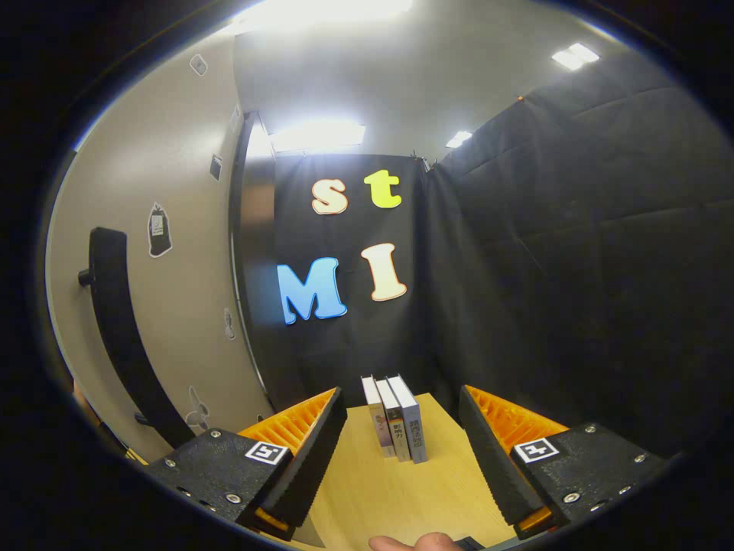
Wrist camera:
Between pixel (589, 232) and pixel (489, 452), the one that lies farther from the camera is pixel (589, 232).
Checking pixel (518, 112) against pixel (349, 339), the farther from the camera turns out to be pixel (349, 339).
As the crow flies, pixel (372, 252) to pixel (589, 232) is 100.6 cm.
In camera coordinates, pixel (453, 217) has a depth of 121.7 cm.
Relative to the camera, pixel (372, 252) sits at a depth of 128.5 cm.
